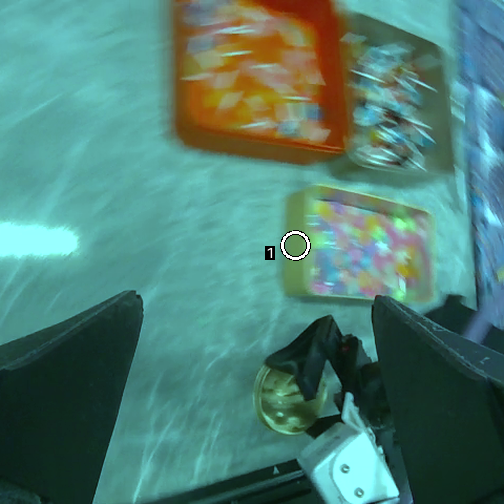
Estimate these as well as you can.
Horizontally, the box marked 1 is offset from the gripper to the right.
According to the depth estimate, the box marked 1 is 43cm from the camera.
